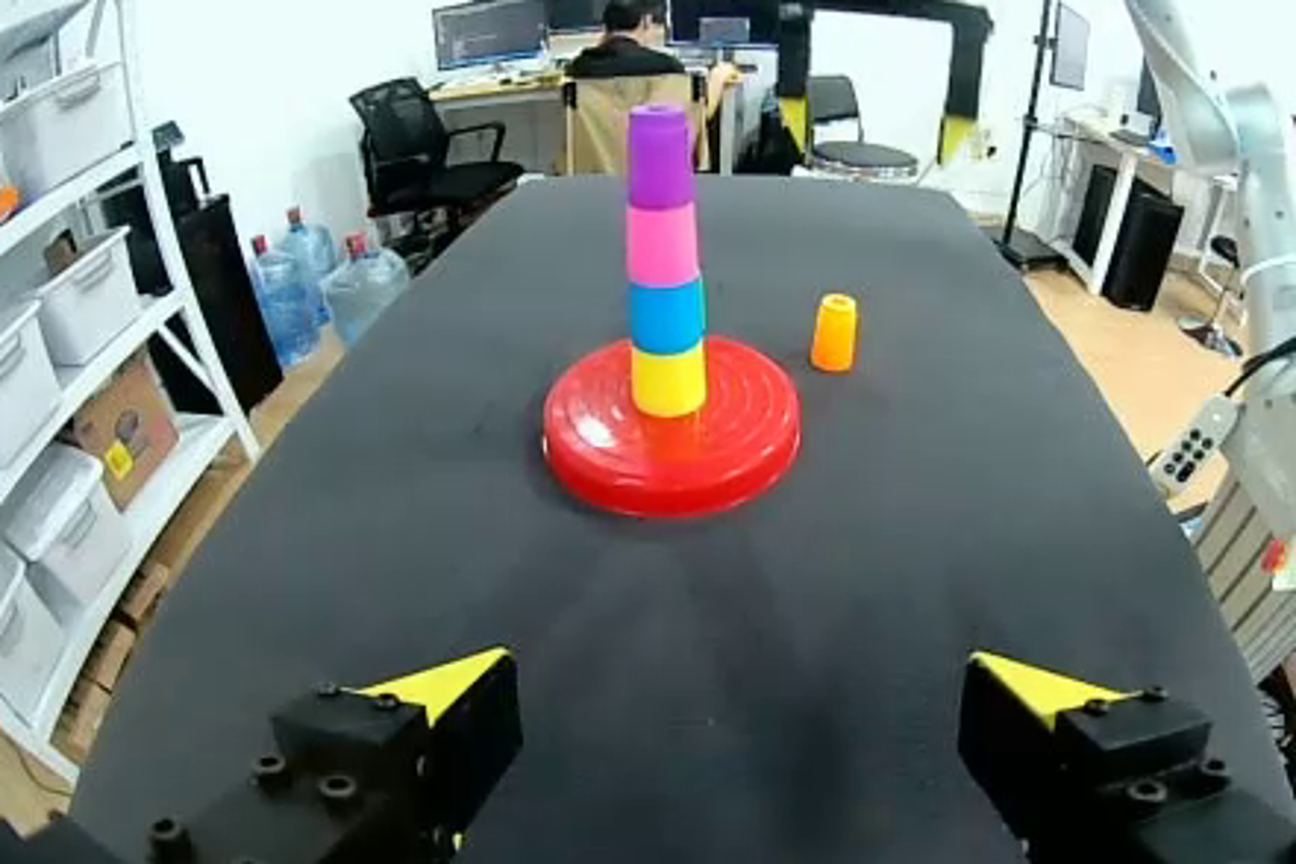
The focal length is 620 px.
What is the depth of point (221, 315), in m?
1.436
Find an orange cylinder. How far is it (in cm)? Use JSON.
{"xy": [833, 333], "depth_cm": 46.9}
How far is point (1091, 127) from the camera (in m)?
2.313
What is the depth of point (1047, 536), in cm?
34.8
